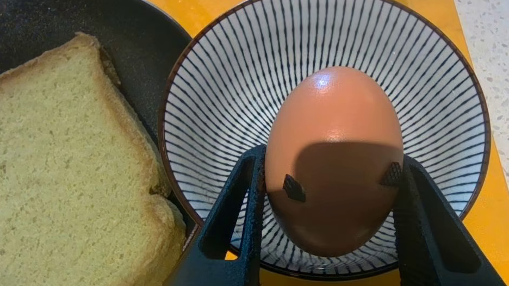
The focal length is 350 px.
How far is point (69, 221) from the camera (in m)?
0.146
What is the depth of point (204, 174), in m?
0.132
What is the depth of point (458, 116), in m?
0.136
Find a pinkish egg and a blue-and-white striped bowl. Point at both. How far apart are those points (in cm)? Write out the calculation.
Pinkish egg: at (334, 145), depth ≈ 9.4 cm
Blue-and-white striped bowl: at (217, 91), depth ≈ 14.9 cm
Gap in the image plane ≈ 5.2 cm
Depth gap = 14.9 − 9.4 = 5.5 cm
Distance = √(gap in the image plane² + depth gap²) = √(5.2² + 5.5²) = 7.6 cm
